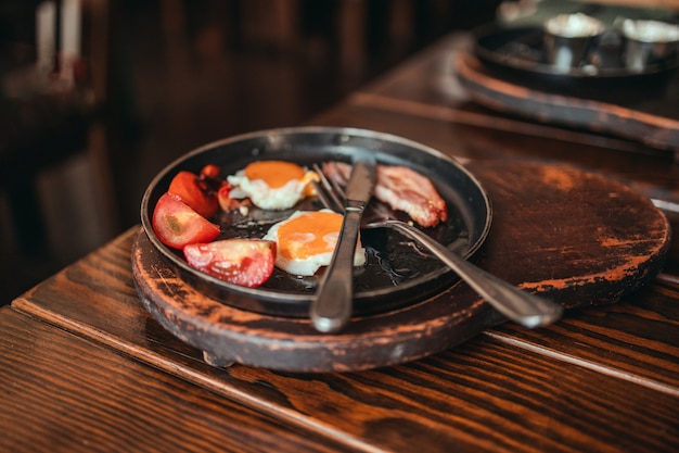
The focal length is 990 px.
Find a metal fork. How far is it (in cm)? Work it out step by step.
Location: (461, 266)
Edges: (314, 168), (552, 321)
Span in pixels = √((552 - 314)² + (321 - 168)²) = 283 px
Physical span ≈ 16.2 cm
Distance = focal length · physical span / span in pixels = 990 · 16.2 / 283 = 56.7 cm
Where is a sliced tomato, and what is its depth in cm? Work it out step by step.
Location: (234, 260)
Edges: (184, 255), (273, 263)
Span in pixels = √((273 - 184)² + (263 - 255)²) = 89 px
Physical span ≈ 5.5 cm
Distance = focal length · physical span / span in pixels = 990 · 5.5 / 89 = 61.2 cm
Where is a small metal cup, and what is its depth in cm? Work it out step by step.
Location: (571, 39)
Edges: (548, 62), (593, 17)
Span in pixels = √((593 - 548)² + (62 - 17)²) = 64 px
Physical span ≈ 6.0 cm
Distance = focal length · physical span / span in pixels = 990 · 6.0 / 64 = 92.8 cm
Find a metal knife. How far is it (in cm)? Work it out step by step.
Location: (344, 253)
Edges: (327, 331), (368, 151)
Span in pixels = √((368 - 327)² + (331 - 151)²) = 185 px
Physical span ≈ 10.7 cm
Distance = focal length · physical span / span in pixels = 990 · 10.7 / 185 = 57.3 cm
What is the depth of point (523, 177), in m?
0.761
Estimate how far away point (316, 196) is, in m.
0.731
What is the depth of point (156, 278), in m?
0.615
